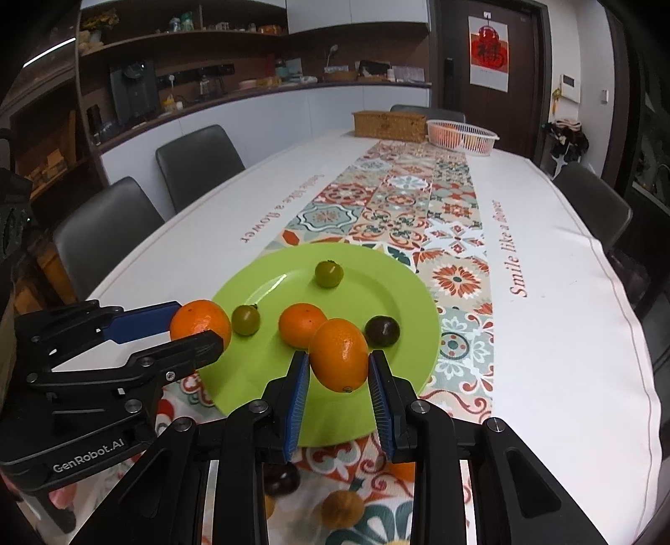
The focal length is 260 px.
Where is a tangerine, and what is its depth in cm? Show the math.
Location: (301, 320)
Endpoints: (286, 342), (312, 305)
Span in the image = sqrt((312 - 286)^2 + (342 - 305)^2) = 45 px
Actual span ≈ 3.7 cm
Depth = focal length * actual span / span in the image = 260 * 3.7 / 45 = 21.4 cm
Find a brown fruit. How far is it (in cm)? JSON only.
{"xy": [343, 507], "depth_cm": 11.2}
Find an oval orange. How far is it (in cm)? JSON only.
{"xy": [201, 315], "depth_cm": 13.6}
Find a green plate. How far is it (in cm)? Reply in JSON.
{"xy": [377, 284], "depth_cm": 26.0}
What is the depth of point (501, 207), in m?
0.408
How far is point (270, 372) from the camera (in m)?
0.204
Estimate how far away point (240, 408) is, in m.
0.074
